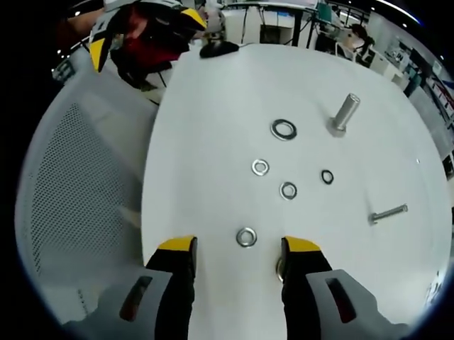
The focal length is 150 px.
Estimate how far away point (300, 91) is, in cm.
21.7
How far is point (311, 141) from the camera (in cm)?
17.0
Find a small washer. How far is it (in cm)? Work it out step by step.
Position in the image: (246, 237)
Edges: (236, 237), (257, 237)
Apparent span = 257 - 236 = 21 px
Real span: about 1.9 cm
Depth = focal length * real span / apparent span = 150 * 1.9 / 21 = 13.6 cm
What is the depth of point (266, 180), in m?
0.152
